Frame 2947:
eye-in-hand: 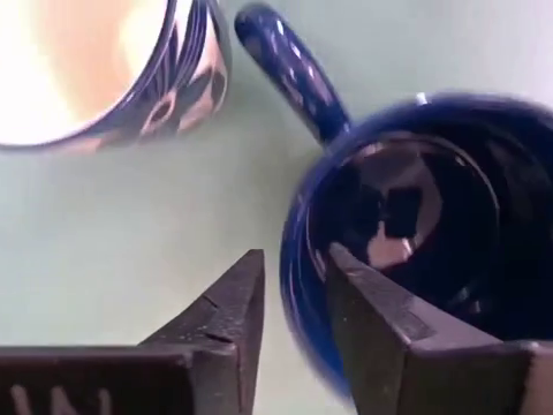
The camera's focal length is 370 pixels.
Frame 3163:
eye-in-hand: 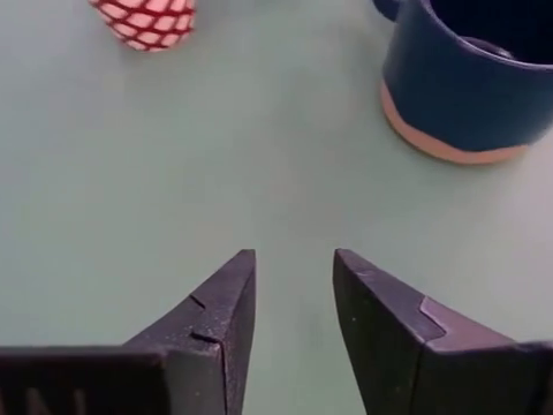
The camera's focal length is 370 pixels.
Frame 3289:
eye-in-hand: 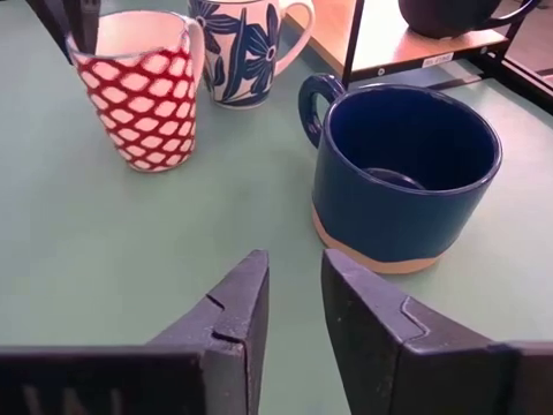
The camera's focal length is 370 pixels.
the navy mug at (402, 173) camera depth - 0.30 m
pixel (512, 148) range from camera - 0.35 m
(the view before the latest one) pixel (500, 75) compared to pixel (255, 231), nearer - pixel (500, 75)
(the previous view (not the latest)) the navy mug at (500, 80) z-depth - 0.17 m
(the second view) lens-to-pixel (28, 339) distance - 0.21 m
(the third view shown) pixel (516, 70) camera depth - 0.42 m
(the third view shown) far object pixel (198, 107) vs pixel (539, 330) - pixel (198, 107)
